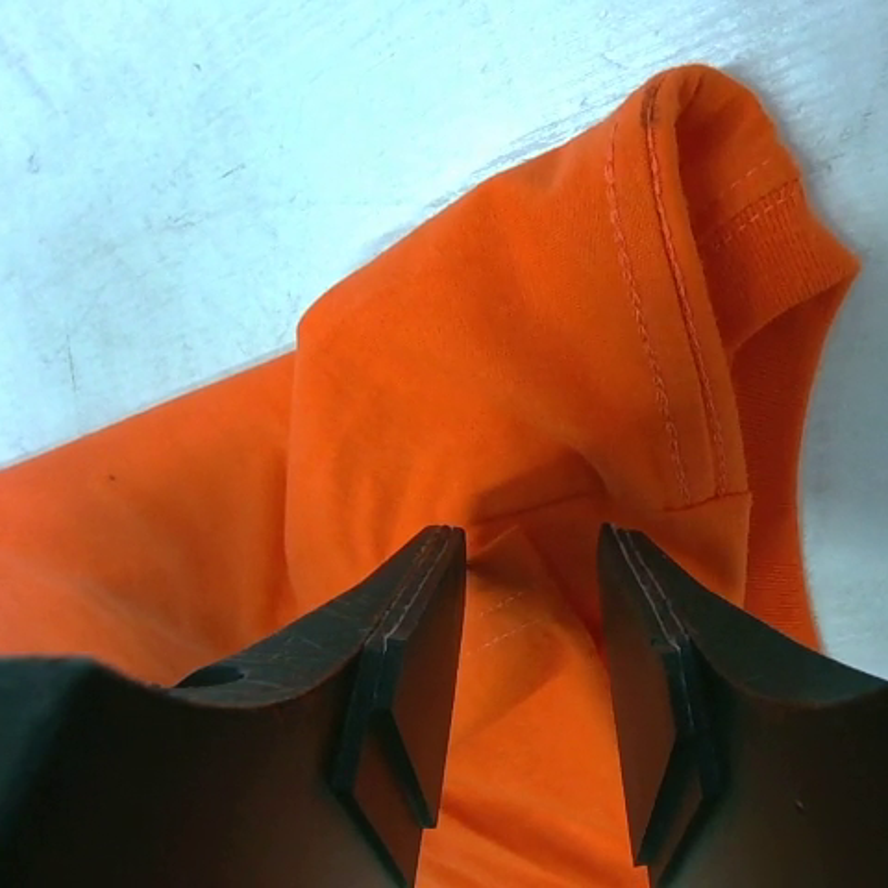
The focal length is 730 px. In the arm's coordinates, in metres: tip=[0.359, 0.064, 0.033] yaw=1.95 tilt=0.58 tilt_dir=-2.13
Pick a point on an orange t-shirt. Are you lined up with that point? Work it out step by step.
Orange t-shirt: pixel (583, 350)
Going straight down, the gripper lands at: (529, 518)
Offset right in the image: about 0.010 m
Offset up in the image: about 0.039 m
Image right, in the arm's axes = (cos(yaw), sin(yaw)) = (cos(1.95), sin(1.95)) = (-0.370, 0.929)
Image up, in the arm's axes = (-sin(yaw), cos(yaw)) = (-0.929, -0.370)
Move = offset right * image right + offset up * image up = 0.010 * (-0.370, 0.929) + 0.039 * (-0.929, -0.370) = (-0.040, -0.005) m
Goal = tip + move = (0.359, 0.064) + (-0.040, -0.005) = (0.319, 0.059) m
Length of the move = sqrt((-0.040)^2 + (-0.005)^2) = 0.040 m
Lined up (within 0.02 m)? 0.040 >= 0.02, so no
